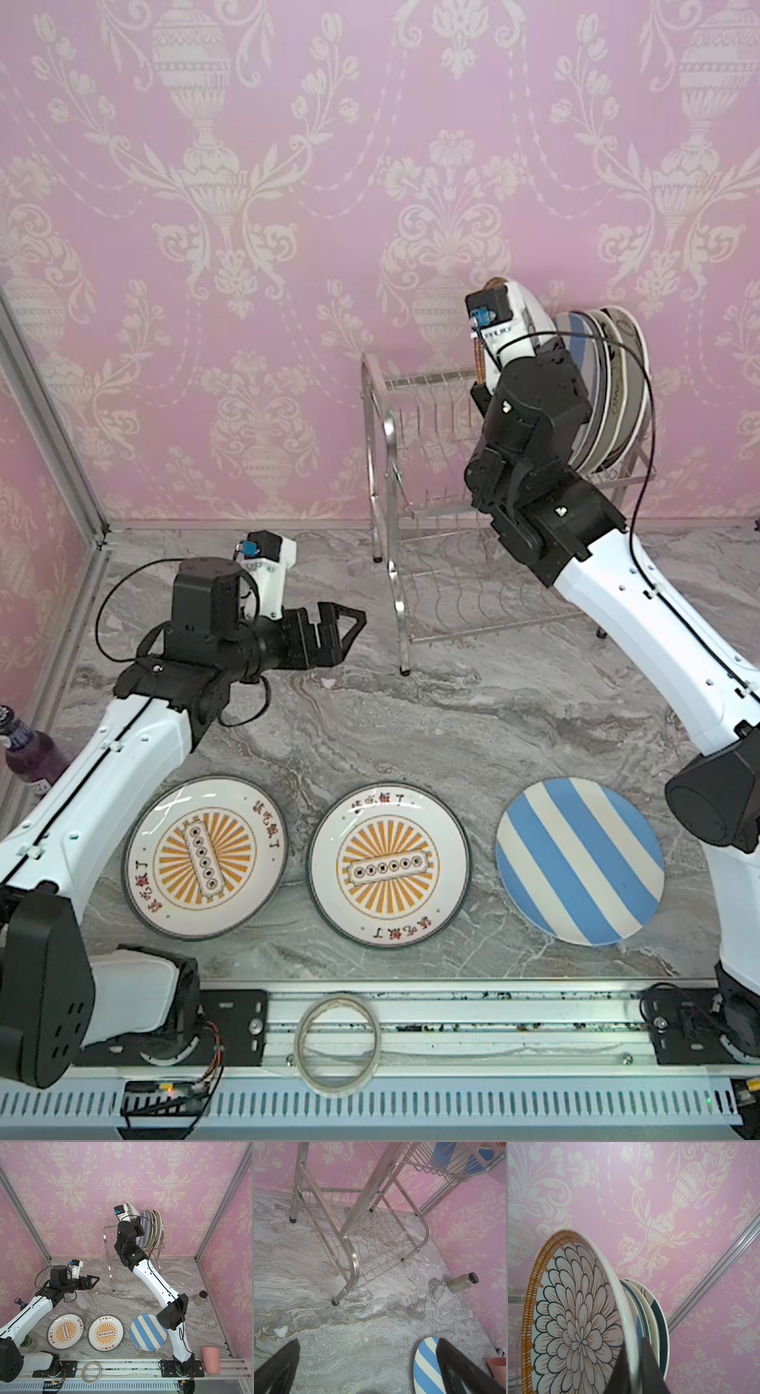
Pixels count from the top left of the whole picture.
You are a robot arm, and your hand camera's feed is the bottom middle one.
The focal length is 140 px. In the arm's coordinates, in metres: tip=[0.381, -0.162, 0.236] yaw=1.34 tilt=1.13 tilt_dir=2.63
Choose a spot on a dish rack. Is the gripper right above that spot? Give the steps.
Dish rack: pixel (354, 1260)
Going straight down, the gripper lands at: (302, 1359)
Offset right in the image: about 0.023 m
Offset up in the image: about 0.124 m
Image right, in the arm's axes = (cos(yaw), sin(yaw)) = (cos(1.34), sin(1.34)) = (0.229, 0.973)
Image up, in the arm's axes = (-sin(yaw), cos(yaw)) = (-0.973, 0.229)
Move = offset right * image right + offset up * image up = 0.023 * (0.229, 0.973) + 0.124 * (-0.973, 0.229) = (-0.115, 0.051) m
New position = tip + move = (0.381, -0.162) + (-0.115, 0.051) = (0.266, -0.111) m
Length of the move = sqrt((-0.115)^2 + 0.051^2) = 0.126 m
Lined up (within 0.02 m)? 0.126 >= 0.02, so no
